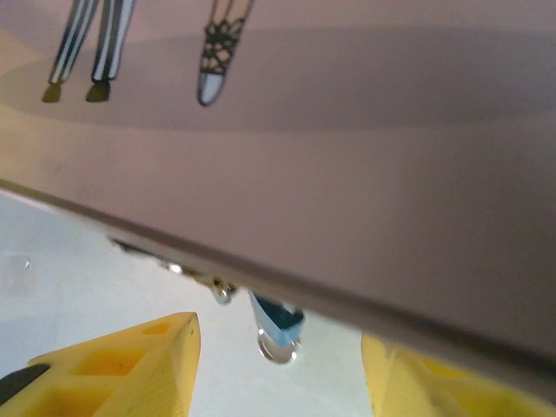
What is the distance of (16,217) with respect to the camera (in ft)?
0.792

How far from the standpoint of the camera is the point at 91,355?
6.5 cm

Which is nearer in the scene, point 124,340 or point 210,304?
point 124,340

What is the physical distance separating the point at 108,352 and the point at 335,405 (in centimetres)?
7.8

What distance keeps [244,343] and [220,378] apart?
0.74 inches

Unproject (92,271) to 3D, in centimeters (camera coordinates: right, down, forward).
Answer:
(-10.2, 3.5, 18.7)

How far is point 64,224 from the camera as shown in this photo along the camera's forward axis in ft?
0.683

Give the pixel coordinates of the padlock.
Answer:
[276,320]

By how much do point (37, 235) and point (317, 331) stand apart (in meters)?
0.203

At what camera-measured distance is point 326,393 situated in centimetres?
11.3

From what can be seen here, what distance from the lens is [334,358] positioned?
0.114 metres

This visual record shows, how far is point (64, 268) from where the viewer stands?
0.202m

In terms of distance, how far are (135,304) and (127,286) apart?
11mm

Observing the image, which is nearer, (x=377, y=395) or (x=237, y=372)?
(x=377, y=395)

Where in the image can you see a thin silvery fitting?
(179, 268)

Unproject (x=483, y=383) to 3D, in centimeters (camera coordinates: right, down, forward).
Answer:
(3.7, 3.2, 6.1)

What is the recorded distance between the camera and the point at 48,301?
0.677 ft

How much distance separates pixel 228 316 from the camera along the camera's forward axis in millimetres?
138

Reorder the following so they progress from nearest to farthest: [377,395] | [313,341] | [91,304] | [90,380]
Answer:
1. [90,380]
2. [377,395]
3. [313,341]
4. [91,304]
